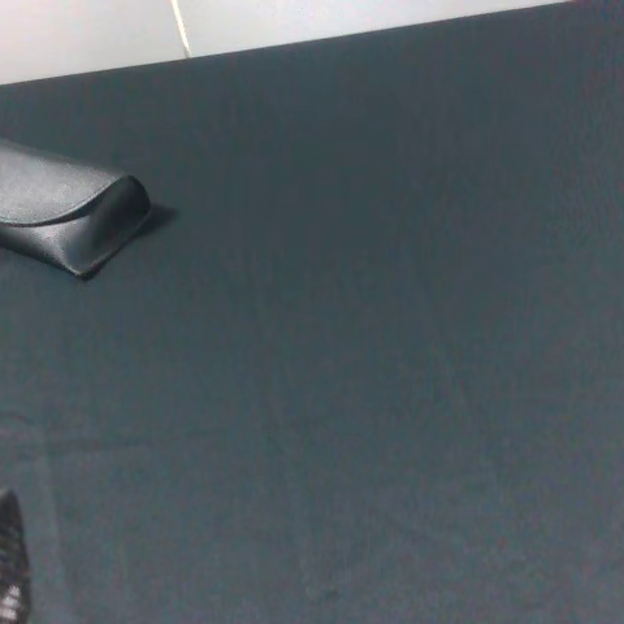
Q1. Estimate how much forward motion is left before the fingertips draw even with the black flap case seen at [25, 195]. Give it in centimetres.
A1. 37.9

